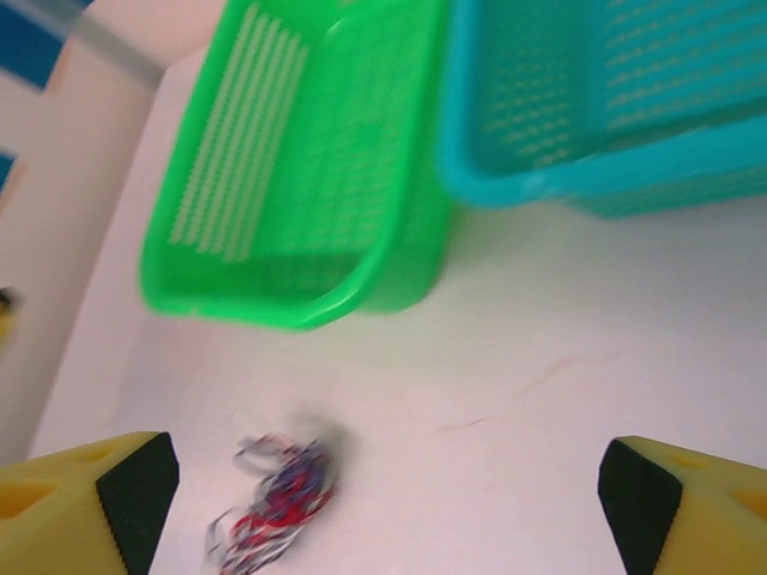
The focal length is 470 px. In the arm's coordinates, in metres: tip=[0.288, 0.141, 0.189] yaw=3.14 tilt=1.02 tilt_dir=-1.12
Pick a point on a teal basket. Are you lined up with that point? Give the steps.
Teal basket: pixel (603, 107)
Where the gripper would land if it went straight down: (599, 476)
Offset right in the image ≈ 0.039 m
Offset up in the image ≈ 0.204 m
Image right, in the arm's axes = (cos(yaw), sin(yaw)) = (cos(3.14), sin(3.14)) = (-1.000, 0.002)
Image up, in the arm's axes = (-sin(yaw), cos(yaw)) = (-0.002, -1.000)
Move = offset right * image right + offset up * image up = 0.039 * (-1.000, 0.002) + 0.204 * (-0.002, -1.000) = (-0.039, -0.204) m
New position = tip + move = (0.288, 0.141) + (-0.039, -0.204) = (0.249, -0.063) m
Distance to move = sqrt((-0.039)^2 + (-0.204)^2) = 0.208 m
Lined up (within 0.02 m)? 0.208 >= 0.02, so no
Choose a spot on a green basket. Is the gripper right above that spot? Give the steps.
Green basket: pixel (302, 212)
Where the gripper would land if it went straight down: (599, 476)
Offset right in the image ≈ -0.213 m
Offset up in the image ≈ 0.222 m
Image right, in the arm's axes = (cos(yaw), sin(yaw)) = (cos(3.14), sin(3.14)) = (-1.000, 0.002)
Image up, in the arm's axes = (-sin(yaw), cos(yaw)) = (-0.002, -1.000)
Move = offset right * image right + offset up * image up = -0.213 * (-1.000, 0.002) + 0.222 * (-0.002, -1.000) = (0.213, -0.222) m
New position = tip + move = (0.288, 0.141) + (0.213, -0.222) = (0.501, -0.081) m
Distance to move = sqrt(0.213^2 + (-0.222)^2) = 0.308 m
Lined up (within 0.02 m)? 0.308 >= 0.02, so no
